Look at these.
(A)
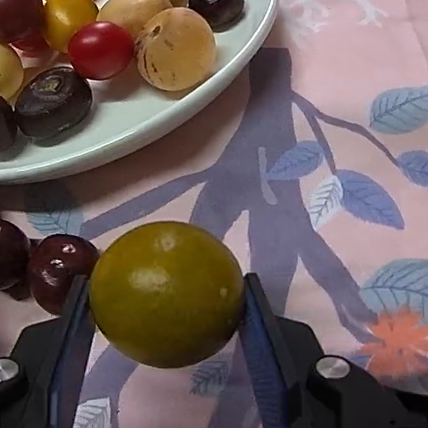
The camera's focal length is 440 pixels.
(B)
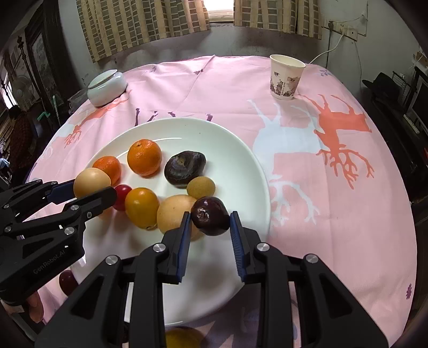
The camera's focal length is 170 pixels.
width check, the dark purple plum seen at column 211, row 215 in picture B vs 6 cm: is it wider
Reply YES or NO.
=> NO
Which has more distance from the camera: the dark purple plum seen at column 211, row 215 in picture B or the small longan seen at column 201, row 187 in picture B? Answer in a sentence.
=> The farther one is the small longan.
